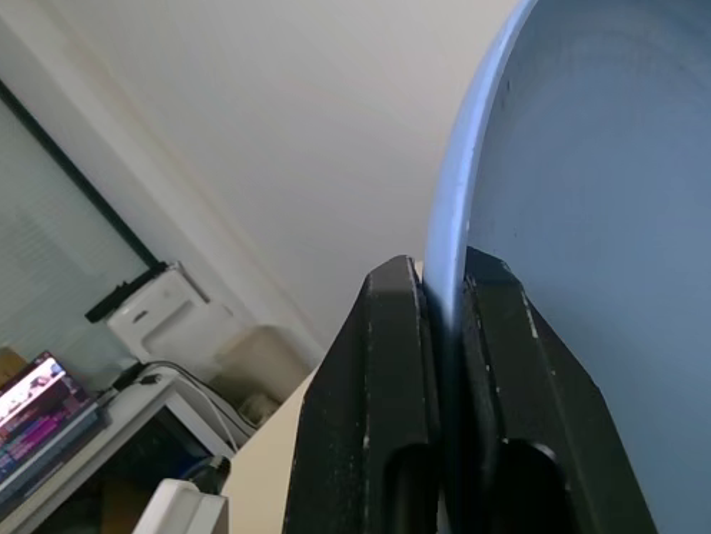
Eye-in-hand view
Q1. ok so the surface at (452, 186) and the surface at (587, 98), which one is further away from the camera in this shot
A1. the surface at (587, 98)

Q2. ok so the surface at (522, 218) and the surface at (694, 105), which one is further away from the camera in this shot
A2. the surface at (694, 105)

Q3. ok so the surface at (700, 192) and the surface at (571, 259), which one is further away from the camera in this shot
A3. the surface at (700, 192)

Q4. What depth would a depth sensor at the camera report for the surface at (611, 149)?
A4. 14.5 cm

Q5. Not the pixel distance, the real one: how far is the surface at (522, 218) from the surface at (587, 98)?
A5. 4.0 cm

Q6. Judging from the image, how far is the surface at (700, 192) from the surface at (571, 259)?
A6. 6.6 cm

